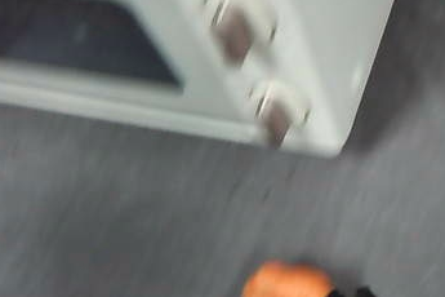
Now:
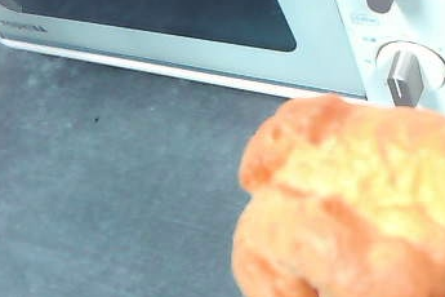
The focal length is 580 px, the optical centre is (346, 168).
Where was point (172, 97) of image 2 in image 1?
[82, 133]
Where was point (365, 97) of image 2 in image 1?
[245, 127]
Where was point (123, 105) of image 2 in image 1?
[40, 139]
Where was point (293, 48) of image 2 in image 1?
[184, 89]
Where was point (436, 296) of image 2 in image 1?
moved
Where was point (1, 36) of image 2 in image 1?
out of view
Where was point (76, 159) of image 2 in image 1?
out of view
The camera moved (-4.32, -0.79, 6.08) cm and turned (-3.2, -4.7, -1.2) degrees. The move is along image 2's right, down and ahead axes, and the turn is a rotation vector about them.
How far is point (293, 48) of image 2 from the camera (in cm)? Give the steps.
In image 1: (184, 89)
Lens distortion: small
Without the rotation = (184, 89) rotated by (3.2, 4.7, 1.2) degrees = (235, 55)
Parallax in x = 235 - 293 = -58 px
Pixels from centre = 235 - 346 = -111 px
Depth = (focal length * move right - pixels from centre * move ahead) / parallax = (580 * (-4.32) - (-111) * 6.08) / (-58) = (-2505.6 - (-674.88)) / (-58) = -1830.72 / (-58) = 31.6 cm
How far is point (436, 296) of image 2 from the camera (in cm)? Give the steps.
In image 1: it moved, so can't triangulate
Depth by eye ≈ 9.0 cm
